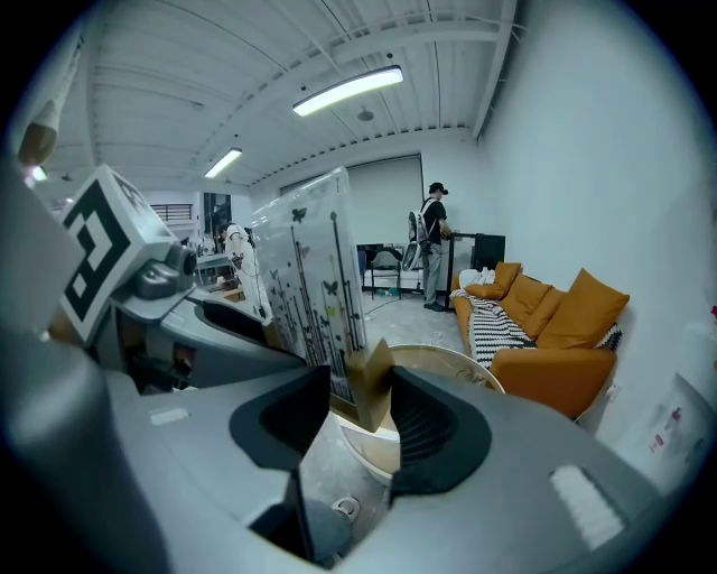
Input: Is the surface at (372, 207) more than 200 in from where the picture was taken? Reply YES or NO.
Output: NO
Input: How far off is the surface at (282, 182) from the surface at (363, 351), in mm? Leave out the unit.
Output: 4559
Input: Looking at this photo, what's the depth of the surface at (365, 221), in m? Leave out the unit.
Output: 3.106
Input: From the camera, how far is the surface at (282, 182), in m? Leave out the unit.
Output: 3.450
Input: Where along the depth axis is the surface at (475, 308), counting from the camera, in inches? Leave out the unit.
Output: 48.1
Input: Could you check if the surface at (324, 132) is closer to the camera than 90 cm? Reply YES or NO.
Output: NO
